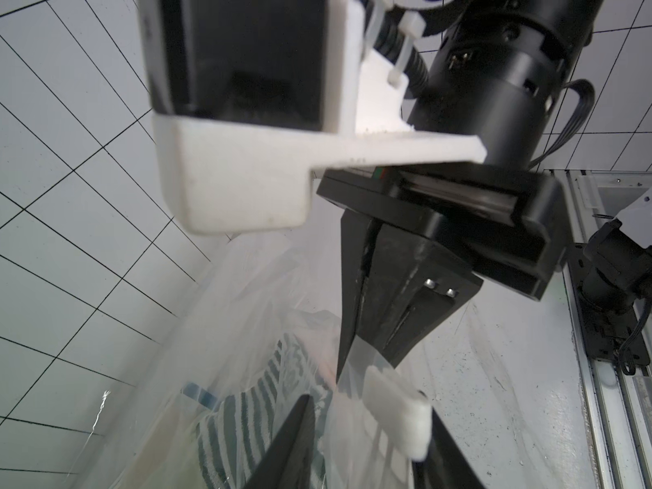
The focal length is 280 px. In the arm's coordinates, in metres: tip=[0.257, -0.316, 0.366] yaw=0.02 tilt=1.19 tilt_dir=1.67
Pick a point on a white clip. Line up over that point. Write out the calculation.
White clip: pixel (397, 415)
Where the gripper would land: (403, 474)
Gap right in the image ≈ 0.017 m (measured parallel to the ground, though from here the point appears left of the landing spot)
Gap up in the image ≈ -0.008 m (measured parallel to the ground, though from here the point appears above the landing spot)
Image right, in the arm's axes = (cos(yaw), sin(yaw)) = (cos(0.02), sin(0.02)) = (1.000, 0.020)
Image up, in the arm's axes = (-sin(yaw), cos(yaw)) = (-0.020, 1.000)
Move = gap right · image right + gap up · image up = 0.017 · (1.000, 0.020) + (-0.008) · (-0.020, 1.000) = (0.017, -0.008) m
Target = tip + move = (0.257, -0.316) + (0.017, -0.008) = (0.274, -0.324) m
Distance to move = √(0.017² + (-0.008)²) = 0.019 m
Lined up to begin with (within 0.02 m)? 0.019 < 0.02, so yes
